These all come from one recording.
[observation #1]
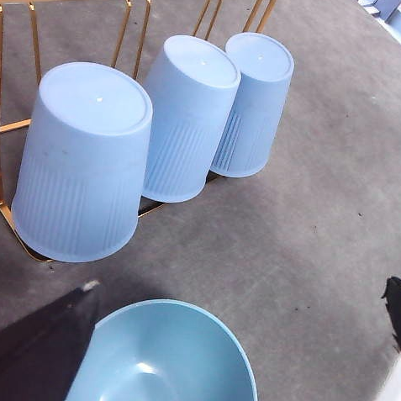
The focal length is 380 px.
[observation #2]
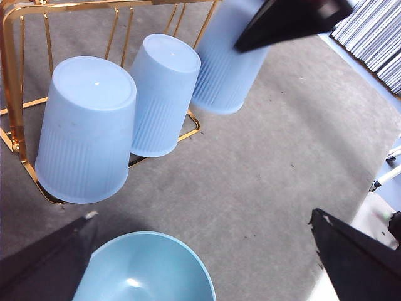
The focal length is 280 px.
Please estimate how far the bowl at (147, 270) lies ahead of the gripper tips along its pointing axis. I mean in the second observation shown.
11.4 cm
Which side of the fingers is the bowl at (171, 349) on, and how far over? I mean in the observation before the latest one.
5.3 cm left
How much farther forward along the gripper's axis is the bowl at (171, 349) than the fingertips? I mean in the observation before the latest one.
11.7 cm
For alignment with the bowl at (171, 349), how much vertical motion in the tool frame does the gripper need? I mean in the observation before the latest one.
12.8 cm down
